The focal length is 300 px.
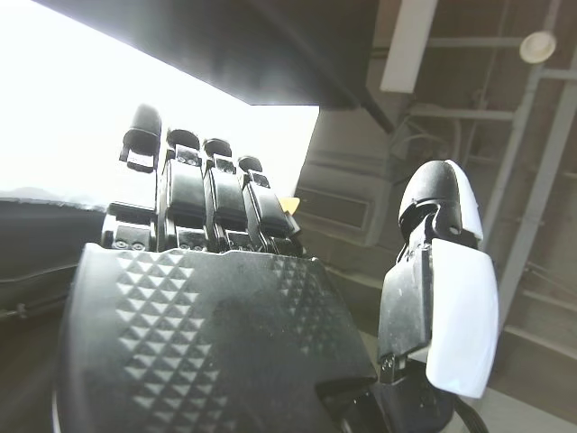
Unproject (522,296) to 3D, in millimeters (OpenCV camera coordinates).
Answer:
(1706, 443, 2239)

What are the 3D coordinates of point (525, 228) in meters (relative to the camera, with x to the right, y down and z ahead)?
(1.622, -0.067, 2.106)

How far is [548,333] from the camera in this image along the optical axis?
221.3 centimetres

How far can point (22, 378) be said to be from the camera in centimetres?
41.0

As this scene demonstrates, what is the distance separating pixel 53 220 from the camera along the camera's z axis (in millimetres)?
374

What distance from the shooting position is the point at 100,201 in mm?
406

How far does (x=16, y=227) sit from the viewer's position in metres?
0.347

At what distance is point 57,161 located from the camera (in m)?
0.334

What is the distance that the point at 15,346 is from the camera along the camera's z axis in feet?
1.411

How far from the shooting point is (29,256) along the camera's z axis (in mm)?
377

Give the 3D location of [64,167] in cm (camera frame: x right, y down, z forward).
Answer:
(-27.4, -8.3, 34.4)

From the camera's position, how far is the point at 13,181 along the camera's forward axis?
0.315 meters
